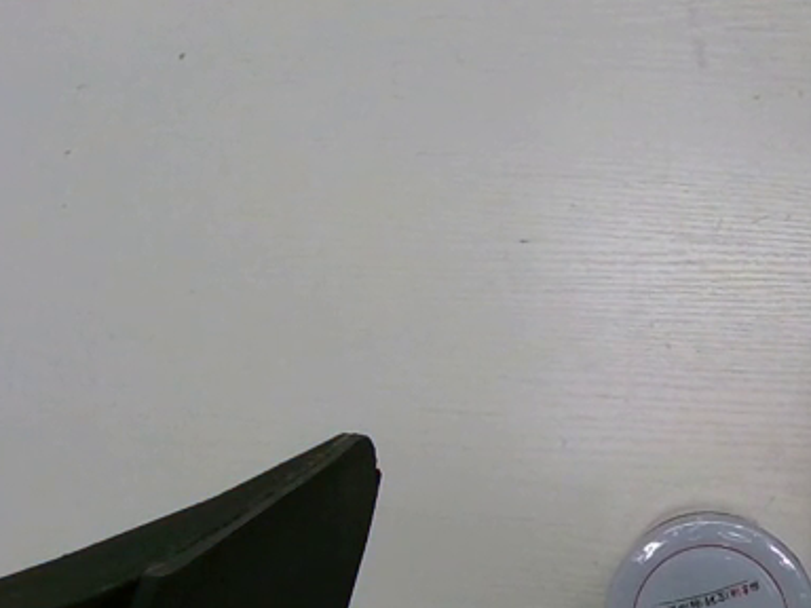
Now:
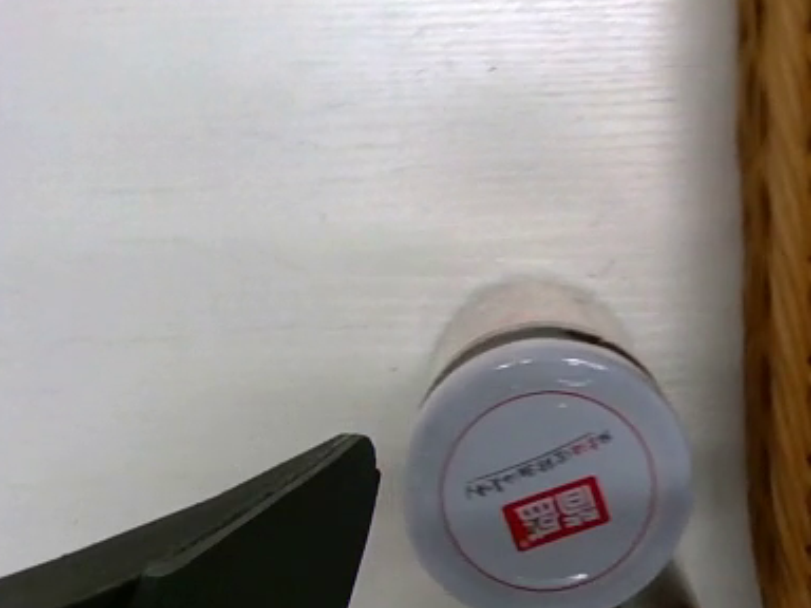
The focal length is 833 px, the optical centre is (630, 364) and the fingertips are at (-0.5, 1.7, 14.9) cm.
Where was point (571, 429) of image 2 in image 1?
[731, 576]
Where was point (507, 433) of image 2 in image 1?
[685, 573]
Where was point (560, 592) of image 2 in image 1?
out of view
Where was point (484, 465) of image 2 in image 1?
[666, 594]
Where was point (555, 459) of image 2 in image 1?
[717, 597]
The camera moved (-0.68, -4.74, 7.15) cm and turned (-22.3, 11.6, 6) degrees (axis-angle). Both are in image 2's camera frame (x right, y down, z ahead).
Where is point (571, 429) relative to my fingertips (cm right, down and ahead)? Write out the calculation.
Match in image 1: (731, 576)
Lens distortion: small
Without the rotation = (731, 576) rotated by (22.3, -11.6, -6) degrees = (564, 243)
Shift in y = 243 - 429 = -186 px
Pixels from centre = 243 - 364 = -121 px
Depth = (focal length · move down - pixels from centre · move ahead) / shift = (833 · (-4.74) - (-121) · 7.15) / (-186) = (-3948.42 - (-865.15)) / (-186) = -3083.27 / (-186) = 16.6 cm
Right of the camera = (x - centre x) · depth / focal length = (571 - 630) · 16.6 / 833 = -1.2 cm
Down from the camera = (y - centre y) · depth / focal length = (429 - 364) · 16.6 / 833 = 1.3 cm
Offset = (right, down, depth) - fingertips = (-1.2, 1.3, 16.6) - (-0.5, 1.7, 14.9) = (-0.7, -0.4, 1.7) cm
If I closed now, would that point be between the fingertips? maybe
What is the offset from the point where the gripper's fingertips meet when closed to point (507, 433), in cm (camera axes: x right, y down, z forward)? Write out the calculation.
Match in image 1: (685, 573)
Lens distortion: small
Without the rotation = (685, 573) rotated by (22.3, -11.6, -6) degrees = (519, 246)
Shift in y = 246 - 433 = -187 px
Pixels from centre = 246 - 364 = -118 px
Depth = (focal length · move down - pixels from centre · move ahead) / shift = (833 · (-4.74) - (-118) · 7.15) / (-187) = (-3948.42 - (-843.7)) / (-187) = -3104.72 / (-187) = 16.6 cm
Right of the camera = (x - centre x) · depth / focal length = (507 - 630) · 16.6 / 833 = -2.5 cm
Down from the camera = (y - centre y) · depth / focal length = (433 - 364) · 16.6 / 833 = 1.4 cm
Offset = (right, down, depth) - fingertips = (-2.5, 1.4, 16.6) - (-0.5, 1.7, 14.9) = (-2.0, -0.3, 1.7) cm
If I closed now, would that point be between the fingertips? maybe
